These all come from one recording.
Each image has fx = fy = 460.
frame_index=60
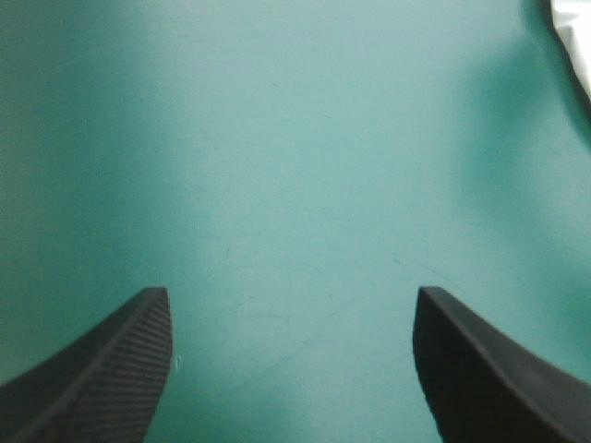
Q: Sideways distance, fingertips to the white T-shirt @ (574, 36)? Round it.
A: 25 centimeters right
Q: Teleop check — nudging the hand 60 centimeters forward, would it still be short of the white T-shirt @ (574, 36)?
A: no
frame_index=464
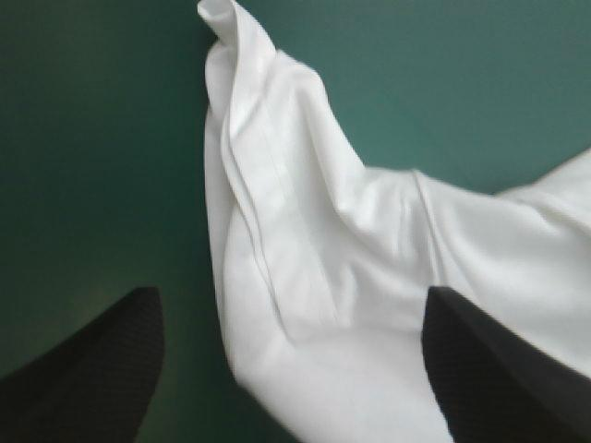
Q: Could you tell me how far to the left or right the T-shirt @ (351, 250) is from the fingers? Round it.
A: 3 centimeters right
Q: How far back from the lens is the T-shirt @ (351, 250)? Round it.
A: 24 centimeters
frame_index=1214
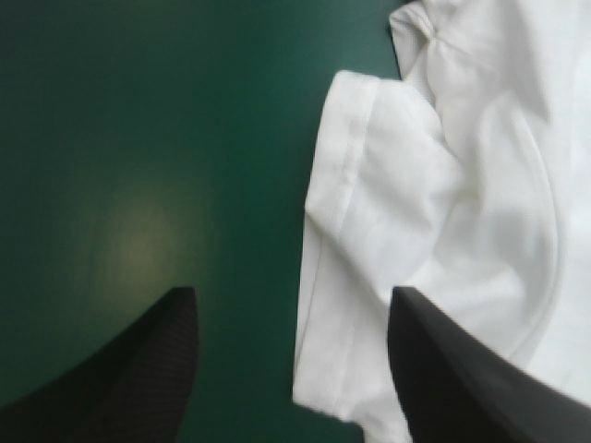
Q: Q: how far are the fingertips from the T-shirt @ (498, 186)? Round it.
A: 13 centimeters
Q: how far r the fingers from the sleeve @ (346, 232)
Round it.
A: 11 centimeters
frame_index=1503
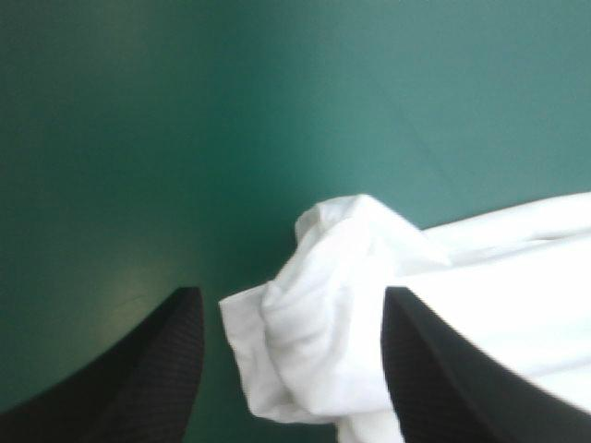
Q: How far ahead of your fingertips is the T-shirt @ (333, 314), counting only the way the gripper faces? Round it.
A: 9 centimeters
